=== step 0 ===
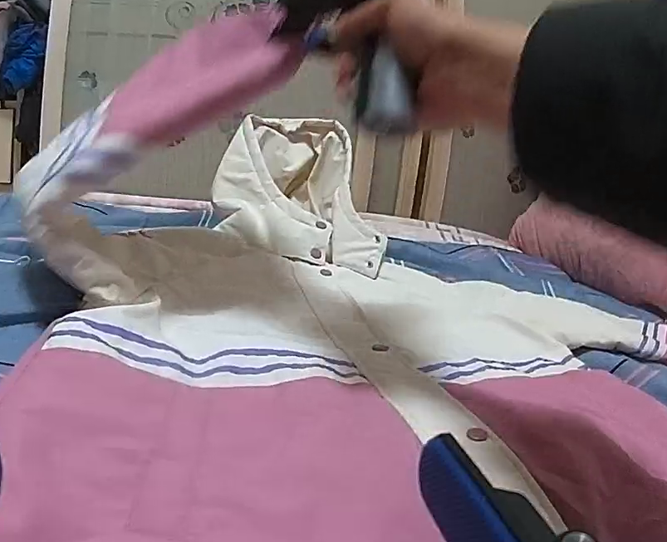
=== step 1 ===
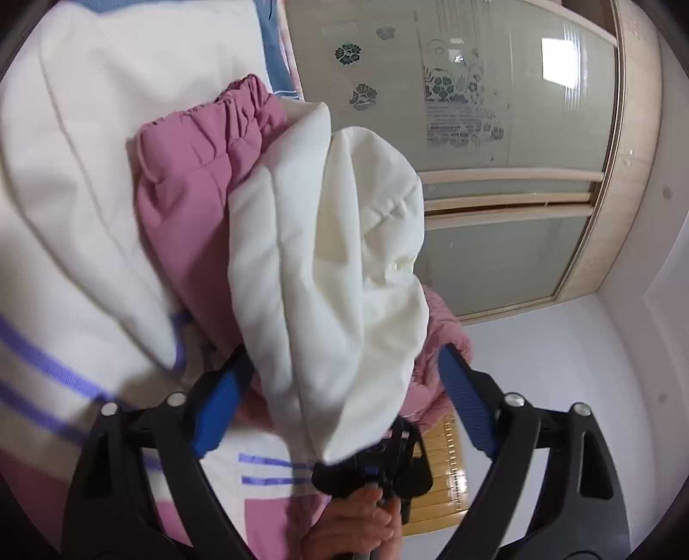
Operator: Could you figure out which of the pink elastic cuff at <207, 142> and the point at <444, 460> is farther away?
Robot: point at <444, 460>
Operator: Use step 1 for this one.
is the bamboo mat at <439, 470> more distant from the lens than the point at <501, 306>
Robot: nope
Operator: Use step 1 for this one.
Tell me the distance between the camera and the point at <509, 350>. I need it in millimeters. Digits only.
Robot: 1424
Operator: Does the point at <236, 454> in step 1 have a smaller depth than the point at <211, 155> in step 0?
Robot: yep
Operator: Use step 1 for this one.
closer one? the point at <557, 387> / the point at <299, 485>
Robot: point at <299, 485>
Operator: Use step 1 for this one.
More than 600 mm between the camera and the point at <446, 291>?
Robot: yep
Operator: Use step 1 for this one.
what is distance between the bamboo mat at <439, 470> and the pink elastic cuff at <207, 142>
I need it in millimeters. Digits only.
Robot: 1461
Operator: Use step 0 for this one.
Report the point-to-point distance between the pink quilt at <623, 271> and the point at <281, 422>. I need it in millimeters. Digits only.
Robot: 892
